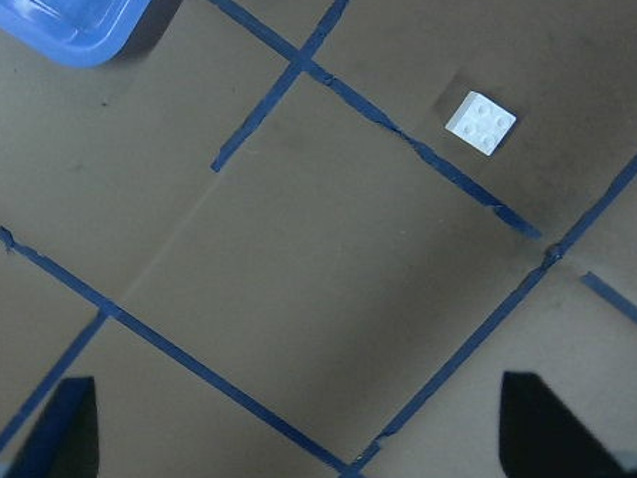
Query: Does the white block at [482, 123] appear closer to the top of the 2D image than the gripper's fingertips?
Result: Yes.
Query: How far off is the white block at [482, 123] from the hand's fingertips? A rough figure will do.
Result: The fingertips are 13 inches from the white block at [482, 123].
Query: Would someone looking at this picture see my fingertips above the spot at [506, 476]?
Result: Yes.
